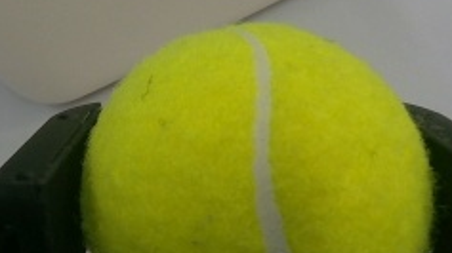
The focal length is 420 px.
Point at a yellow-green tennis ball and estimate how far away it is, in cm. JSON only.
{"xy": [256, 181], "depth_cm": 6.4}
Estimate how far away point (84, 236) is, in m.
0.081
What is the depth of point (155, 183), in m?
0.067
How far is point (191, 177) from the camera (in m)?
0.065
